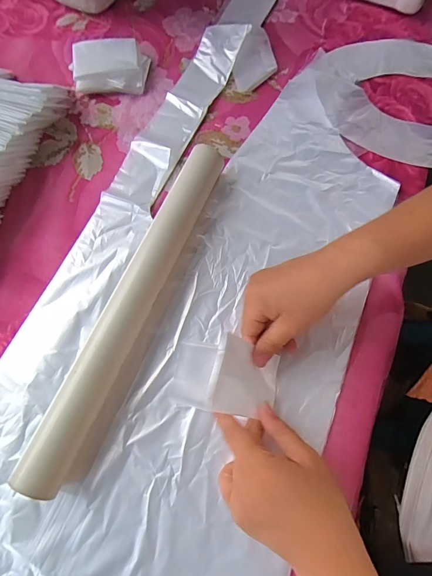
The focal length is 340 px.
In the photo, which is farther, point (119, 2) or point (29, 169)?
point (119, 2)

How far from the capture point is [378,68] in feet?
1.512

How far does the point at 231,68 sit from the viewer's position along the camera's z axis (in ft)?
1.420

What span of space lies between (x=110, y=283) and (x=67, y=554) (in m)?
0.231

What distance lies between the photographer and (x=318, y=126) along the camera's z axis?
0.417 meters

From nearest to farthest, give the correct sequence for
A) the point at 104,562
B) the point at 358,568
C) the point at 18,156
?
the point at 358,568 → the point at 104,562 → the point at 18,156

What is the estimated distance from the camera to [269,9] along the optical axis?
0.482 m

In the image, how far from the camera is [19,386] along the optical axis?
31.1 centimetres

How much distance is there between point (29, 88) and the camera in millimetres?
374

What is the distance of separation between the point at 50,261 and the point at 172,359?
6.65 inches

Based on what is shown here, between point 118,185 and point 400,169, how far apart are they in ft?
1.109

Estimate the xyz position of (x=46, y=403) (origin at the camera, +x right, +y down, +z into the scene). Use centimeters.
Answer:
(-15.6, 10.6, 30.9)

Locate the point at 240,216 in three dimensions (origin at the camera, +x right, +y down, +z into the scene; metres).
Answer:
(0.028, -0.080, 0.379)

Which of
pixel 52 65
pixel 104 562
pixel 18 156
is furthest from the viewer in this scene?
pixel 52 65

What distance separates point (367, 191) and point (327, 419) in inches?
10.03

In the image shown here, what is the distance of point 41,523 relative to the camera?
0.277 meters

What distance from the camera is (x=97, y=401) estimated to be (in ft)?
0.944

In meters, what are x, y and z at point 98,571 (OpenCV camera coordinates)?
(-0.093, 0.224, 0.266)

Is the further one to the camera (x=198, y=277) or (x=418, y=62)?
(x=418, y=62)

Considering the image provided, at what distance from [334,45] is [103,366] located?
51.7cm

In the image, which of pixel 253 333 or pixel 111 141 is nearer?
pixel 253 333

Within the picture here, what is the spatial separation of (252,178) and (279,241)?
3.34 inches

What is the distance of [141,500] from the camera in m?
0.286
